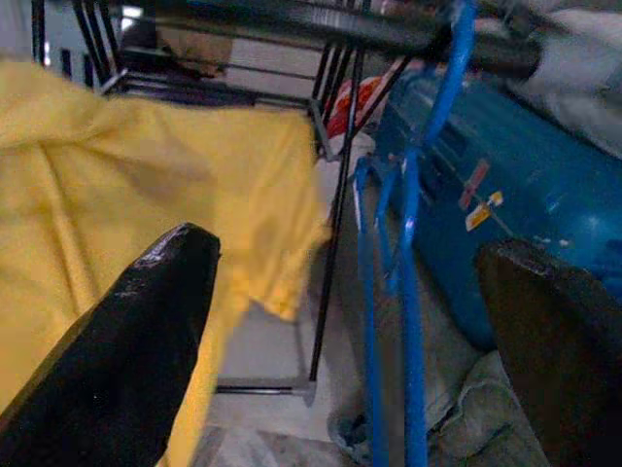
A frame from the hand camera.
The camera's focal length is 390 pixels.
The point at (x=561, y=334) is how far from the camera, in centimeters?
7.0cm.
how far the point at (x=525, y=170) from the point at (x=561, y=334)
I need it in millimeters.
461mm.
